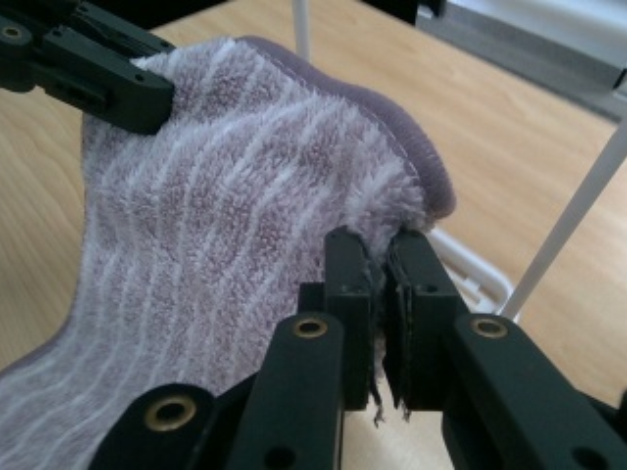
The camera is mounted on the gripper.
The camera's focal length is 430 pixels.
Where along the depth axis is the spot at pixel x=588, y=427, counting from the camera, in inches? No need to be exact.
~2 inches
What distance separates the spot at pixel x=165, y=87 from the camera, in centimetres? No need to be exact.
~15 centimetres
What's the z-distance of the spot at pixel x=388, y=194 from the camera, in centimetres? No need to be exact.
~10 centimetres
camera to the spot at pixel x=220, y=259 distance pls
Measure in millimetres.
~142 millimetres
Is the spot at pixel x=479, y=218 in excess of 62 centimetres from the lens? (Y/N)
N
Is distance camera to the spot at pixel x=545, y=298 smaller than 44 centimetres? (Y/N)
Y
